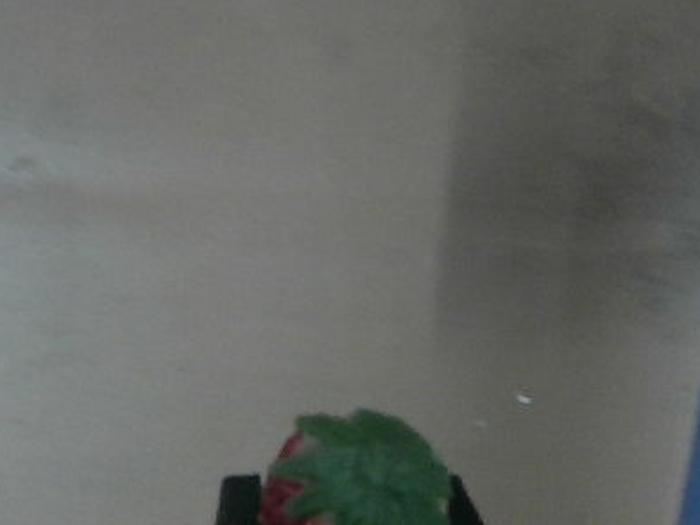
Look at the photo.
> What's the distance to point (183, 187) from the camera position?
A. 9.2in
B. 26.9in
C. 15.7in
A
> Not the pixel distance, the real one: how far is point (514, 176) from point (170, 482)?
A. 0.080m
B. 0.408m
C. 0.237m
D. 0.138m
D
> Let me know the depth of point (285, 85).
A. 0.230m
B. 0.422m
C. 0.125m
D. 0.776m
A
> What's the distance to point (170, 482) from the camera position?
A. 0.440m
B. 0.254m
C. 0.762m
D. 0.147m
B
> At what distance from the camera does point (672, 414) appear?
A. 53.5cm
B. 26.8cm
B
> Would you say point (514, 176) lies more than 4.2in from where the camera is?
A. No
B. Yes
B
